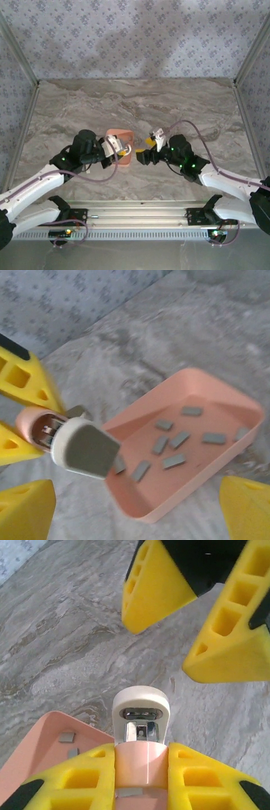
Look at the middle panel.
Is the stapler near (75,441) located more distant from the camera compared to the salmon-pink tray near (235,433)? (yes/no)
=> no
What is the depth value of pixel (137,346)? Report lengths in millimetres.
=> About 473 millimetres.
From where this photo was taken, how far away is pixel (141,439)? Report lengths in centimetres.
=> Estimated at 30.8 centimetres.
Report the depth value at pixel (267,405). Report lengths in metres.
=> Approximately 0.278 metres.
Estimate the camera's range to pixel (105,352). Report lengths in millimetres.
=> Looks like 503 millimetres.
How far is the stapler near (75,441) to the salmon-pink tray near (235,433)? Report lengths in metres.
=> Approximately 0.219 metres.
